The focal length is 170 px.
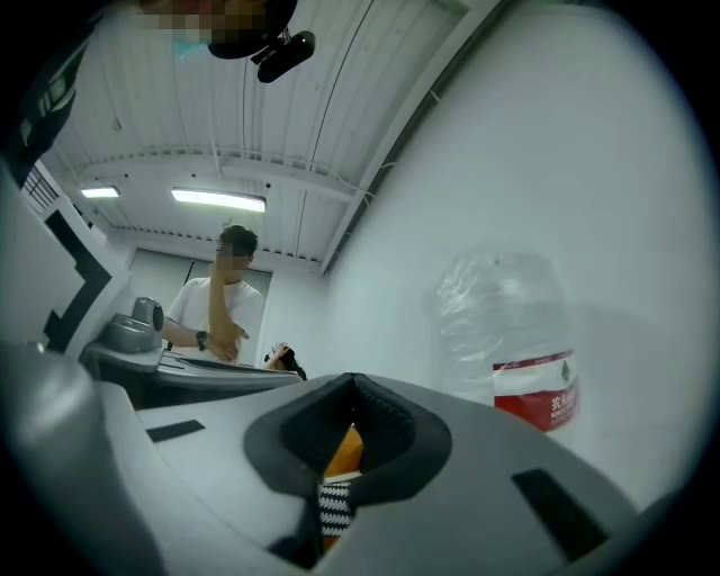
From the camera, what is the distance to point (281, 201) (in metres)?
1.967

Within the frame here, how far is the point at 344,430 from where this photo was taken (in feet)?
0.305

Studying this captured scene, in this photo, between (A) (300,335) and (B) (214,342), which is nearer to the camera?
(B) (214,342)

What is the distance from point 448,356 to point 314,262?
3350 millimetres

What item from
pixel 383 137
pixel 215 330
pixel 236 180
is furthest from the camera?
pixel 236 180

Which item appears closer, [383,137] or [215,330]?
[215,330]

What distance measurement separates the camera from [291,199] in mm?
1945

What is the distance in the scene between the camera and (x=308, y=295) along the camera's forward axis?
308.4cm

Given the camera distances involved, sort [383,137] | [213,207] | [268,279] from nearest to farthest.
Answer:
[383,137]
[213,207]
[268,279]

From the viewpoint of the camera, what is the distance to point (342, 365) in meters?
1.589

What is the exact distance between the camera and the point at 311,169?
155.0 centimetres

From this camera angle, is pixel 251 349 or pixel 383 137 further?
pixel 251 349

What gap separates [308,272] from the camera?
10.786 ft

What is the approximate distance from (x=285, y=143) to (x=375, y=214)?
1.141 metres

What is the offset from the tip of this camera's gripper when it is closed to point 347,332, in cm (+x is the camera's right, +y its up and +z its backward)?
(-10.3, -37.6, -155.5)

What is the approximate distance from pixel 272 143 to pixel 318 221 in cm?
119.3

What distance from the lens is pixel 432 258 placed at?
2.485 ft

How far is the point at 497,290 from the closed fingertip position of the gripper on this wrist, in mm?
232

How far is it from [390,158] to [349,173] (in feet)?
1.599

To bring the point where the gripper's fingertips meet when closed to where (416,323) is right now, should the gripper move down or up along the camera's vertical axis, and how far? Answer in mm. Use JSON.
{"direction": "down", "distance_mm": 109}

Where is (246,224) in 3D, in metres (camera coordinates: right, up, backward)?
(-1.768, 1.036, -2.333)

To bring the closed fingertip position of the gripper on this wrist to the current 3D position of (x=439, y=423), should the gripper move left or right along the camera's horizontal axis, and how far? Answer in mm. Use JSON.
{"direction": "right", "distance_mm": 36}

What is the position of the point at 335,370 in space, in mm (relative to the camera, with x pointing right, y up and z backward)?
(-242, -887, -1743)

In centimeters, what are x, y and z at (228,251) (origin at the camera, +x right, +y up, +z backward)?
(-57.5, 16.9, -64.3)

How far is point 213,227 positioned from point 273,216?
1301mm

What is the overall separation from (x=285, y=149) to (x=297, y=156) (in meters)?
0.147

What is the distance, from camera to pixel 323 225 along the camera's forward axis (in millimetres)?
2410
